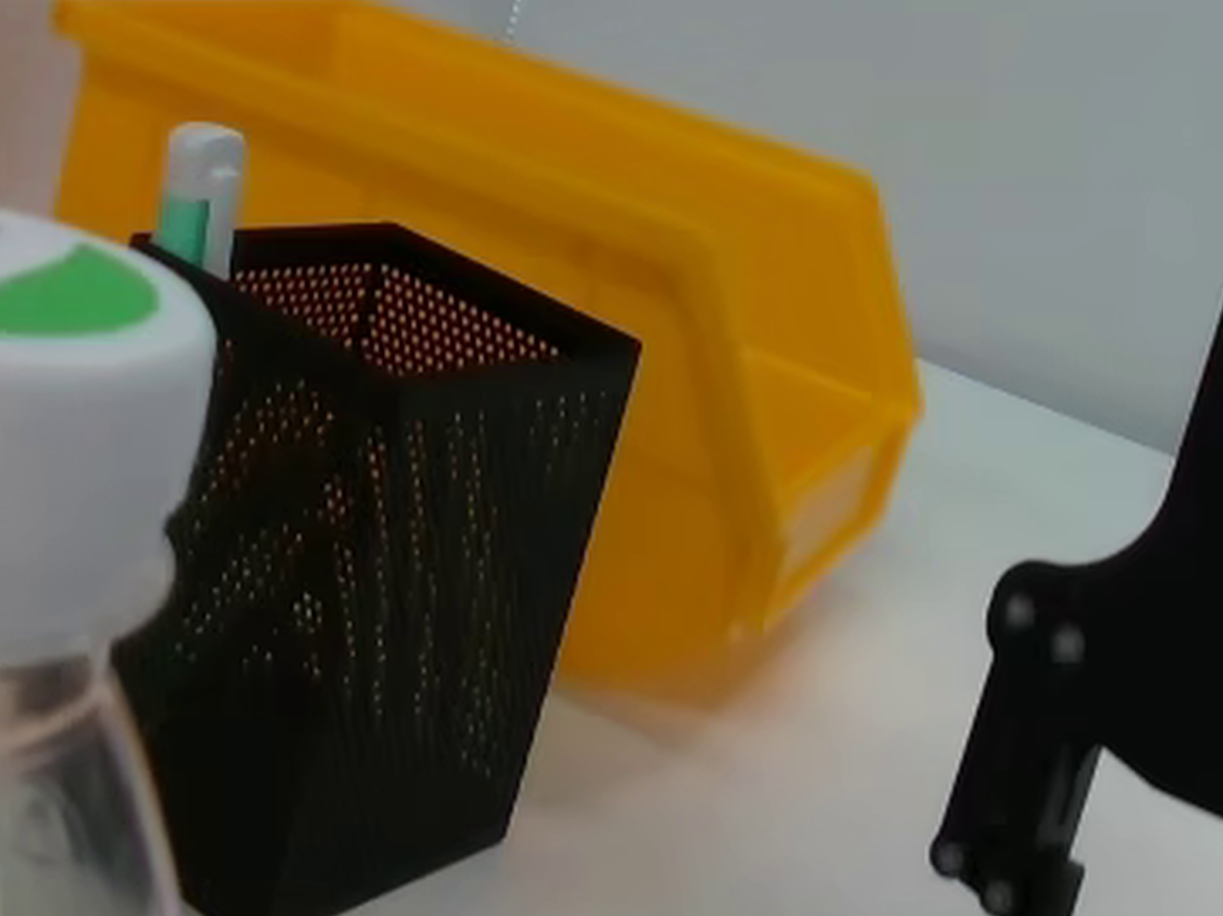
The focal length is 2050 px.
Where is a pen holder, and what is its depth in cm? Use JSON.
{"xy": [376, 549], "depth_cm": 35.6}
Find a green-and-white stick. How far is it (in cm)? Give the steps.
Position in the image: (201, 194)
Opposite edges: (190, 263), (213, 122)
Apparent size = √((213 − 190)² + (263 − 122)²) = 143 px
True size ≈ 2.7 cm
Distance = focal length × true size / apparent size = 2050 × 2.7 / 143 = 38.7 cm
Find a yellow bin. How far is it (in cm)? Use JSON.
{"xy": [633, 245], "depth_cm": 47.1}
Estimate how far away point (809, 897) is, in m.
0.437
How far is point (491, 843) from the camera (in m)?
0.420
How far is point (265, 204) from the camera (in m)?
0.510
